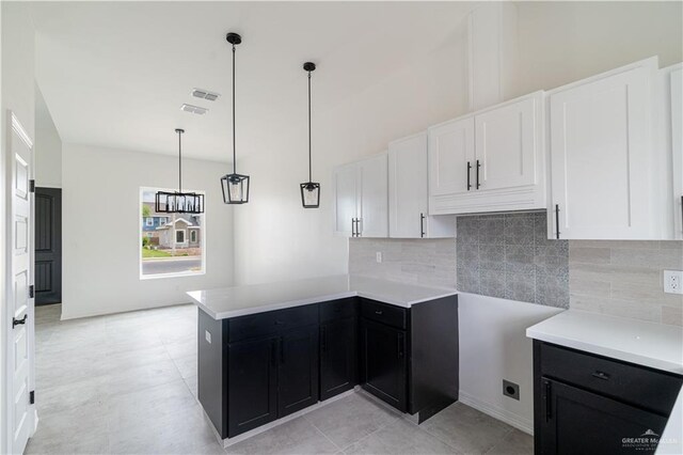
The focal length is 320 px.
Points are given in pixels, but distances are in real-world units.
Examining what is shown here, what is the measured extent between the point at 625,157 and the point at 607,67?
78cm

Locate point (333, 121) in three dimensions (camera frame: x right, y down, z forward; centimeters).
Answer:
(-11, -142, 426)

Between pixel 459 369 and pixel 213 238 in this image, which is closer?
pixel 459 369

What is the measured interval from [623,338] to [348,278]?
2.47 m

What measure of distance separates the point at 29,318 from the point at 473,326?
3490 mm

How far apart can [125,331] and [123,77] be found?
3.68 m

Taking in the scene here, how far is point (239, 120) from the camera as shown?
15.1 feet

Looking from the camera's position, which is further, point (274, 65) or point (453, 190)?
point (274, 65)

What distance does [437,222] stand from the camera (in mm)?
2623

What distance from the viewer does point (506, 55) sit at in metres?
2.38

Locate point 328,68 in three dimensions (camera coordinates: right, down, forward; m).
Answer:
(-0.14, -1.61, 3.23)

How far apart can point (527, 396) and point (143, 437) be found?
2864mm

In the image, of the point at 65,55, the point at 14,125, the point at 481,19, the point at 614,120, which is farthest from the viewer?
the point at 65,55

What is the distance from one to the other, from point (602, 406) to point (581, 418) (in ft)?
0.45

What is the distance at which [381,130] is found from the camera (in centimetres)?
355

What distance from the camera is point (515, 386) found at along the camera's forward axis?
7.93 feet

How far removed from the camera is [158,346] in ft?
13.9

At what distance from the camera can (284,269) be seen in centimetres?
533

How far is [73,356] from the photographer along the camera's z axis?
3930 millimetres

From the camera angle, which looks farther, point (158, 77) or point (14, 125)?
point (158, 77)

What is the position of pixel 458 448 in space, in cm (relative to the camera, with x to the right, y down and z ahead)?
(81, 152, 220)

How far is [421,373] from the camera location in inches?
97.7

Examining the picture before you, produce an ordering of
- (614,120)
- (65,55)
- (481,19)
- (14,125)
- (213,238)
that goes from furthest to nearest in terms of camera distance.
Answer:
(213,238), (65,55), (481,19), (14,125), (614,120)
